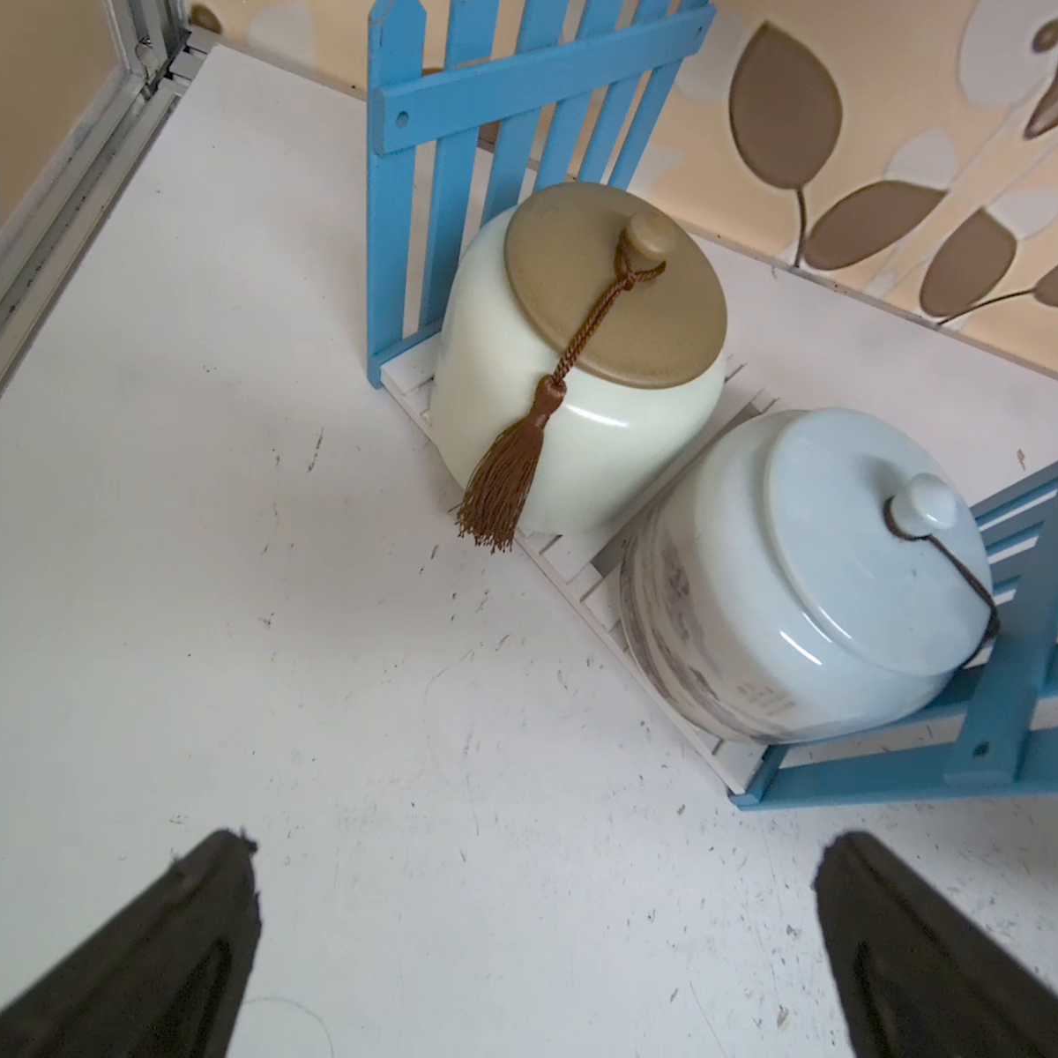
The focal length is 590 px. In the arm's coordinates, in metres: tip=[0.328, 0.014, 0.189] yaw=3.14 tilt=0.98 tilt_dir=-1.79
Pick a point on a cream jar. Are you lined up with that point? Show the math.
Cream jar: at (578, 385)
Spot straight below the gripper: (411, 856)
Offset right in the picture: about 0.036 m
Offset up in the picture: about 0.149 m
Picture right, in the arm's axes = (cos(yaw), sin(yaw)) = (cos(3.14), sin(3.14)) = (-1.000, 0.002)
Picture up, in the arm's axes = (-sin(yaw), cos(yaw)) = (-0.002, -1.000)
Move = offset right * picture right + offset up * picture up = 0.036 * (-1.000, 0.002) + 0.149 * (-0.002, -1.000) = (-0.036, -0.149) m
Target = tip + move = (0.328, 0.014) + (-0.036, -0.149) = (0.292, -0.135) m
Distance to move = sqrt((-0.036)^2 + (-0.149)^2) = 0.153 m
Lined up (within 0.02 m)? 0.153 >= 0.02, so no
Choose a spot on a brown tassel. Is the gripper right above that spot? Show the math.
Brown tassel: at (505, 474)
Spot straight below the gripper: (411, 856)
Offset right in the picture: about 0.019 m
Offset up in the picture: about 0.136 m
Picture right, in the arm's axes = (cos(yaw), sin(yaw)) = (cos(3.14), sin(3.14)) = (-1.000, 0.002)
Picture up, in the arm's axes = (-sin(yaw), cos(yaw)) = (-0.002, -1.000)
Move = offset right * picture right + offset up * picture up = 0.019 * (-1.000, 0.002) + 0.136 * (-0.002, -1.000) = (-0.019, -0.136) m
Target = tip + move = (0.328, 0.014) + (-0.019, -0.136) = (0.309, -0.122) m
Distance to move = sqrt((-0.019)^2 + (-0.136)^2) = 0.137 m
Lined up (within 0.02 m)? 0.137 >= 0.02, so no
